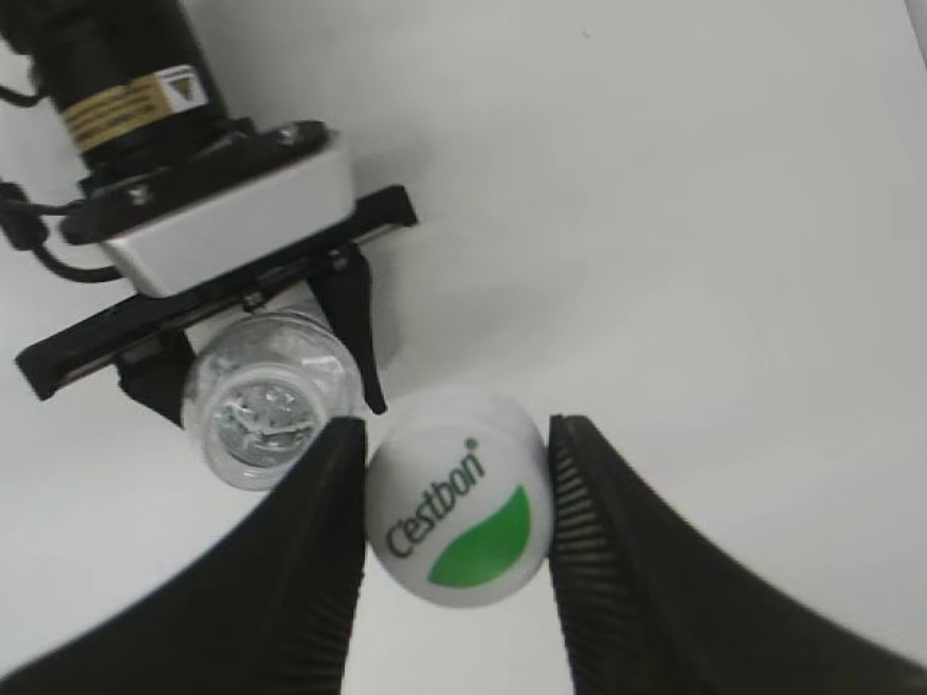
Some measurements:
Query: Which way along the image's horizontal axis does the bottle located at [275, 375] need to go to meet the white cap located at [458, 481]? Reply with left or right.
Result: right
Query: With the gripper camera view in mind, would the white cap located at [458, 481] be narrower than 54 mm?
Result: Yes.
